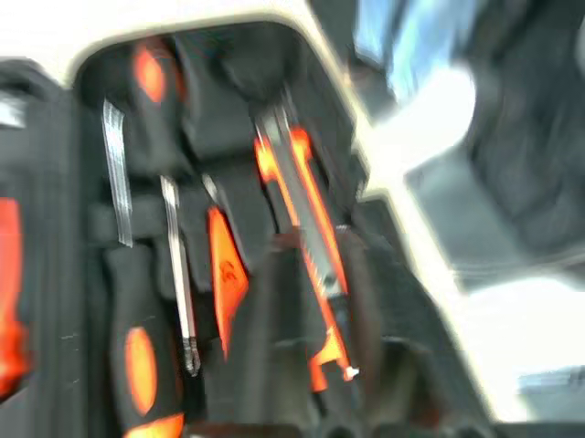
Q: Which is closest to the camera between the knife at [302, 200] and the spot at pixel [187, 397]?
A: the spot at pixel [187, 397]
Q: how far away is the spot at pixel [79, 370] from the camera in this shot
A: 0.139 m
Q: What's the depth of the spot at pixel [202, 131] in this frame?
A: 0.192 m
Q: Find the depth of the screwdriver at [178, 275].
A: 0.163 m
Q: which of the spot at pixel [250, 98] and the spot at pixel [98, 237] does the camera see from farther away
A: the spot at pixel [250, 98]
